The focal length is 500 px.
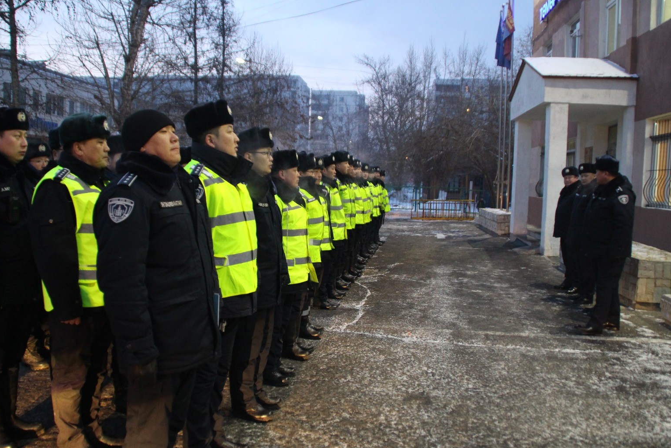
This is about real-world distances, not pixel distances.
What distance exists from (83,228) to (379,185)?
41.9 feet

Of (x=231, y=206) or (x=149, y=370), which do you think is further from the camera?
(x=231, y=206)

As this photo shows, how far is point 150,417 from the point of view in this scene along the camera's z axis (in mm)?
2474

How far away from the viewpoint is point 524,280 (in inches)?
375

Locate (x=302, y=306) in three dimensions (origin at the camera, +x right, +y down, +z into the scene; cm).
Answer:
(-34, 83, 510)

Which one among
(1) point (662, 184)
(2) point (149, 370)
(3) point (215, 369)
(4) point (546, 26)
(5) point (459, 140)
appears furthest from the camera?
(5) point (459, 140)

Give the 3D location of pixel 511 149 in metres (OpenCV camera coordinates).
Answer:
(11.28, -4.76, 32.33)

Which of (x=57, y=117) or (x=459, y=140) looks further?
(x=459, y=140)

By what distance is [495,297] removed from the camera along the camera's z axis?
8059 mm

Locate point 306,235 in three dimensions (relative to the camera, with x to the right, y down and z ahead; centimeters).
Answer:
(-27, 10, 463)

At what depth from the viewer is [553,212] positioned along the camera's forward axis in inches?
467

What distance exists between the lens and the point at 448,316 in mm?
6801

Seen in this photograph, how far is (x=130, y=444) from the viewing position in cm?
246

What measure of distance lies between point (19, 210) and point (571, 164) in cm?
1657

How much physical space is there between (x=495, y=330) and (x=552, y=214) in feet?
22.0

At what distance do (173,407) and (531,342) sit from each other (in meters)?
4.38

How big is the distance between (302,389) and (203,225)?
2.20 m

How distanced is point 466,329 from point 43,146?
527cm

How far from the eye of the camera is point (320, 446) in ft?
11.0

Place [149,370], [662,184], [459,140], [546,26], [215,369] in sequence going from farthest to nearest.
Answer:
[459,140] → [546,26] → [662,184] → [215,369] → [149,370]

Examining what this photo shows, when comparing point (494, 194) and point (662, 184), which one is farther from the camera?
point (494, 194)

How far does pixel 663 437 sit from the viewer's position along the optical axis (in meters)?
3.56

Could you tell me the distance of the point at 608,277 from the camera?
235 inches
